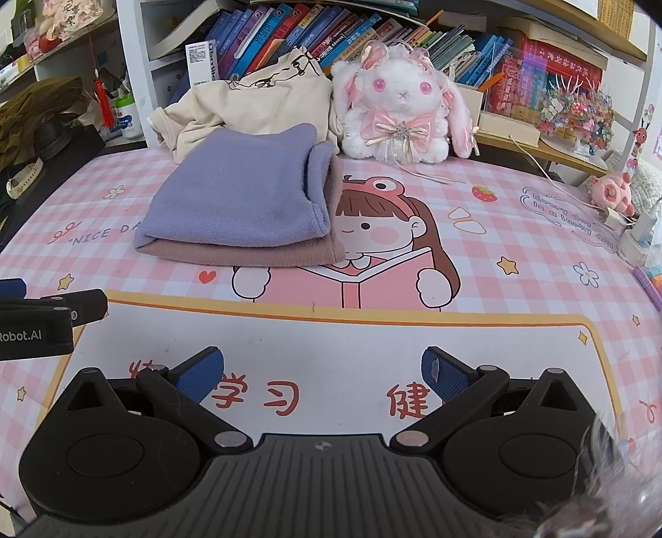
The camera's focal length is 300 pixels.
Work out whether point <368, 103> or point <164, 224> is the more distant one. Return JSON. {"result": "point <368, 103>"}
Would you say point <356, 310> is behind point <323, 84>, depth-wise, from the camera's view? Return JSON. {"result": false}
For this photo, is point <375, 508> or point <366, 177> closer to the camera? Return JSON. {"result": "point <375, 508>"}
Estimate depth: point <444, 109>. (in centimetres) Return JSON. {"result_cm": 35.2}
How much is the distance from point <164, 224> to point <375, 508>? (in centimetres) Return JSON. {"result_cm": 27.0}
